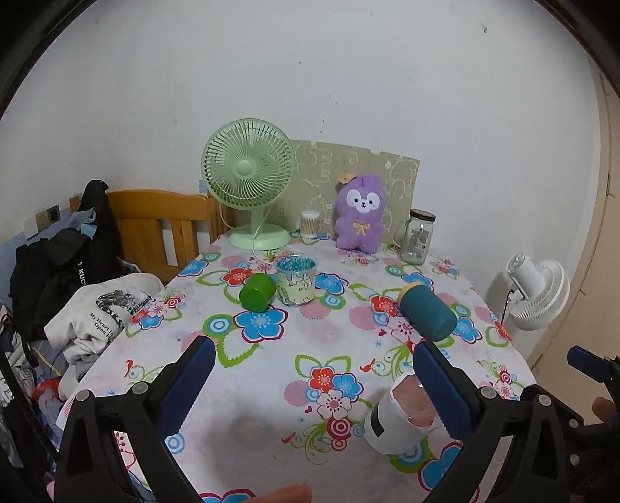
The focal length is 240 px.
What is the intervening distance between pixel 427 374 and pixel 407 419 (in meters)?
0.101

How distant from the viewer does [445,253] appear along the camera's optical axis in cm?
73.6

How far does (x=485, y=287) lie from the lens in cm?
77.7

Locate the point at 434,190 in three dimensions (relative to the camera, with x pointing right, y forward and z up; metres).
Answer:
(0.382, 0.647, 0.251)

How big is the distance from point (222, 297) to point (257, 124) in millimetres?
365

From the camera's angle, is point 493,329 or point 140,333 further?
point 493,329

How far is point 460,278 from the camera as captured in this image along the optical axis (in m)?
0.565

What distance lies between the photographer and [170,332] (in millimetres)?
311

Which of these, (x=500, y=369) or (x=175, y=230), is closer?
(x=500, y=369)

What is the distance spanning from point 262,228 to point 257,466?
57.6cm

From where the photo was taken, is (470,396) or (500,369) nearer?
(470,396)

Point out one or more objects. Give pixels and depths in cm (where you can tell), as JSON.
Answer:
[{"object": "green cup", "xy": [257, 292], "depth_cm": 36.3}, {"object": "green fan", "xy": [248, 182], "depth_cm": 47.9}, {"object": "flowered table", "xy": [271, 372], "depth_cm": 28.1}, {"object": "teal cup", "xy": [426, 312], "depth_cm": 34.9}, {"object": "white fan", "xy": [539, 290]}]

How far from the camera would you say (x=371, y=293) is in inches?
18.25

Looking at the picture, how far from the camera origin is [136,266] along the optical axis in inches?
31.50

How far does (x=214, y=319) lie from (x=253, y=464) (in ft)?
0.786

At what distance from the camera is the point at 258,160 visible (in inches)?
18.04

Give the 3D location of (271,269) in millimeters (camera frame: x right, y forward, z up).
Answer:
(-91, 516, 1)

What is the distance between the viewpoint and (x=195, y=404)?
8.60 inches
